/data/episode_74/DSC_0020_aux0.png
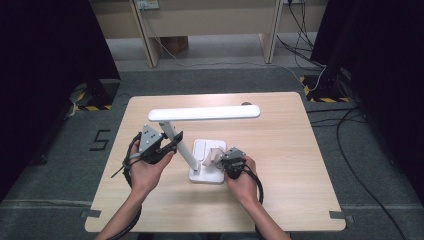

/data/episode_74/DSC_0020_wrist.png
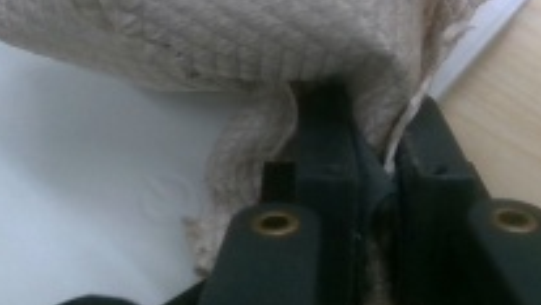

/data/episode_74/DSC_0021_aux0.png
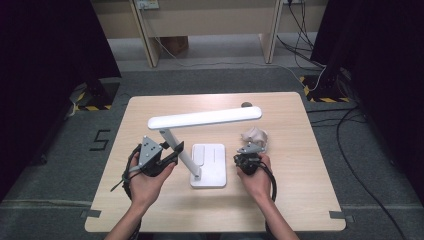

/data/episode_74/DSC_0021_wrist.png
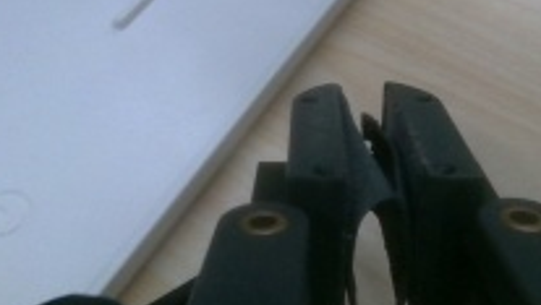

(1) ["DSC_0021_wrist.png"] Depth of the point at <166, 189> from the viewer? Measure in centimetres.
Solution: 12.3 cm.
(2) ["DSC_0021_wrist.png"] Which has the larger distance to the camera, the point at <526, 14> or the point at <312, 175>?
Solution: The point at <526, 14>.
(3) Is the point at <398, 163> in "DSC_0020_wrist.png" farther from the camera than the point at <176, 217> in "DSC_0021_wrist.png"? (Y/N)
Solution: N.
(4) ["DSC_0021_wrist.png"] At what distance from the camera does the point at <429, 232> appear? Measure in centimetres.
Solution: 7.4 cm.
